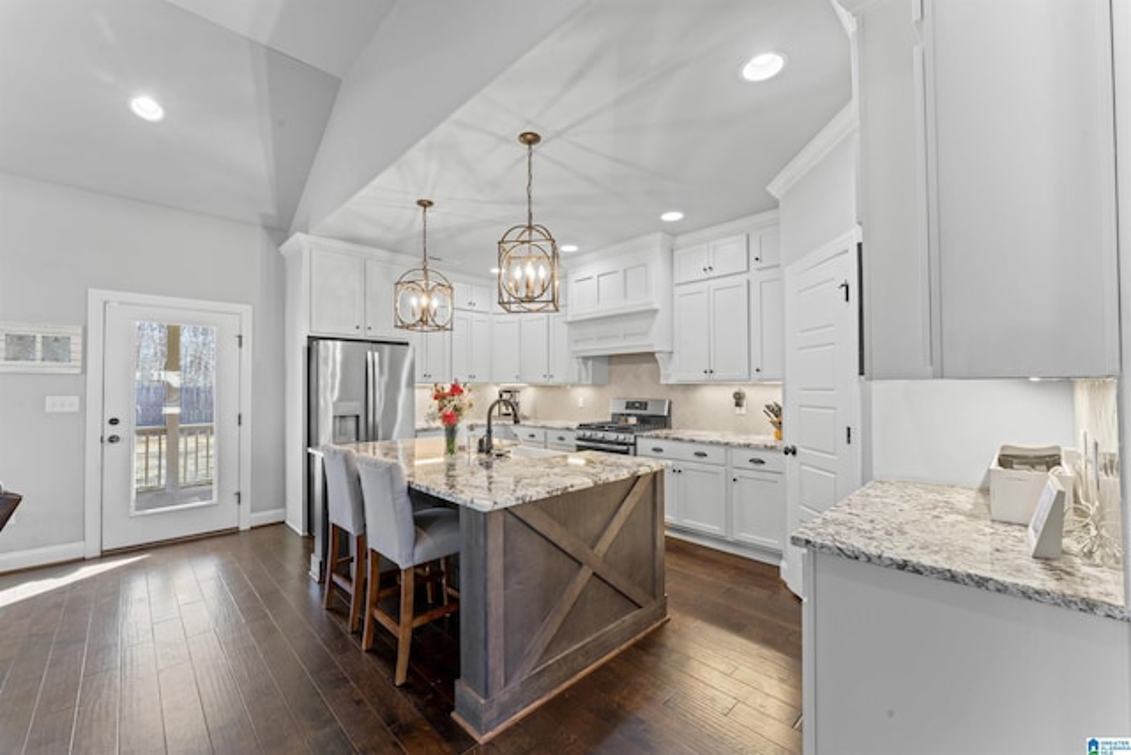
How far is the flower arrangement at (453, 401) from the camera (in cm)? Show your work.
Opposite edges: (452, 381), (452, 425)
True span ≈ 26.3 cm
Apparent span = 425 − 381 = 44 px
Focal length ≈ 470 px
Distance = focal length × true span ÷ apparent span = 470 × 26.3 ÷ 44 = 280.9 cm
